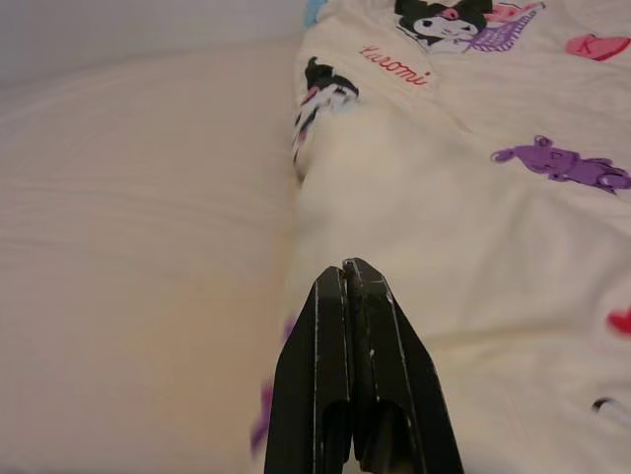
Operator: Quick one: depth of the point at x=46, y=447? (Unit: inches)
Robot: About 10.6 in from the camera.
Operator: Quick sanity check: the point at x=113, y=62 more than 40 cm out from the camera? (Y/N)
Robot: Y
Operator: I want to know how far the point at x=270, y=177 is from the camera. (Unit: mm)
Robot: Somewhere near 477 mm.
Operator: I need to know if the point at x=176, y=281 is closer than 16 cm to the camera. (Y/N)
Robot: N
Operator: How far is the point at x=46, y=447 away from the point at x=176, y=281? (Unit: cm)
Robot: Estimated: 14.5 cm.
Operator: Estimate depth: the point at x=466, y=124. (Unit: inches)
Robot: Roughly 18.6 in.
